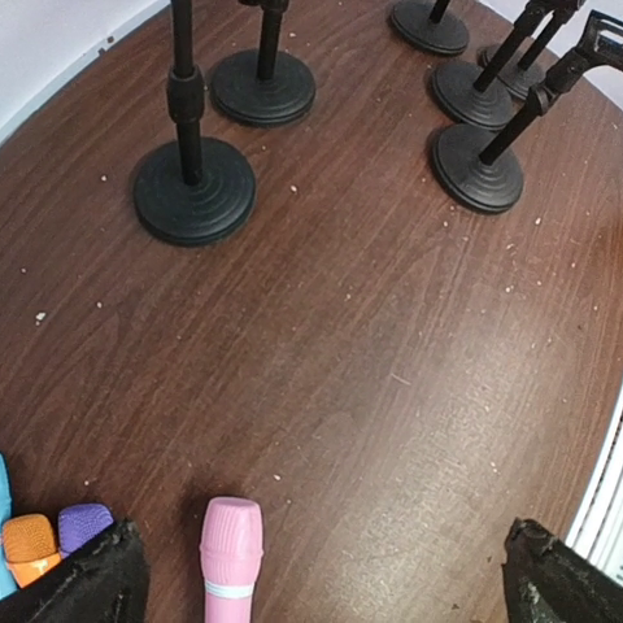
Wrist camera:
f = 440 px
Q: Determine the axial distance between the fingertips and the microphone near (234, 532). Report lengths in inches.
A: Still 4.9 in.
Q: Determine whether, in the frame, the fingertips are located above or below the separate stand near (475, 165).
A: In the frame, the fingertips are below the separate stand near (475, 165).
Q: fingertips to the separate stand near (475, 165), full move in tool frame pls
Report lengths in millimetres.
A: It's 155 mm right, 67 mm up and 387 mm forward in the gripper's frame.
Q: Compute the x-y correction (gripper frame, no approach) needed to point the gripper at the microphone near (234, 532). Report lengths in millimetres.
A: The alignment correction needed for the microphone near (234, 532) in gripper coordinates is 62 mm left and 153 mm down.
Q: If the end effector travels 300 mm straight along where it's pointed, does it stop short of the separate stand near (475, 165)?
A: yes
